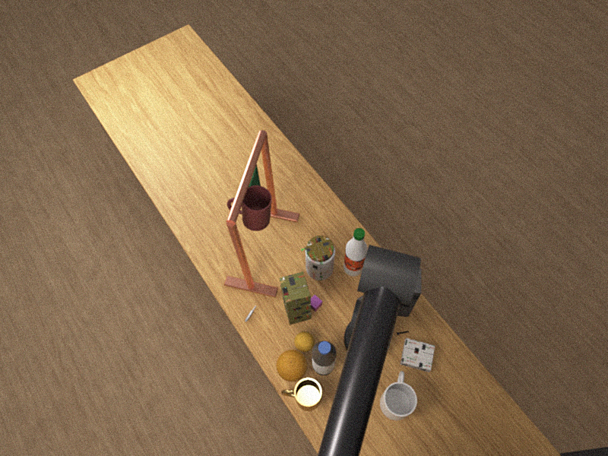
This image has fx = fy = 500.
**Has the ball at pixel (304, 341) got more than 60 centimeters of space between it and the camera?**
Yes.

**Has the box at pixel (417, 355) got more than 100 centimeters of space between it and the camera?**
Yes.

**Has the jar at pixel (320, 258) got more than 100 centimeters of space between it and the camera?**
Yes.

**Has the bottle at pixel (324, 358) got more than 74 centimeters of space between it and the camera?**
Yes.

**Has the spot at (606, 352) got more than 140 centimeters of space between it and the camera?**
Yes.

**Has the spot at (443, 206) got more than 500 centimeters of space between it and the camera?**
No.

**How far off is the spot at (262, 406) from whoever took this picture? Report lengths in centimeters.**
211

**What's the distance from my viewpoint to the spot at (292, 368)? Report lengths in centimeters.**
132

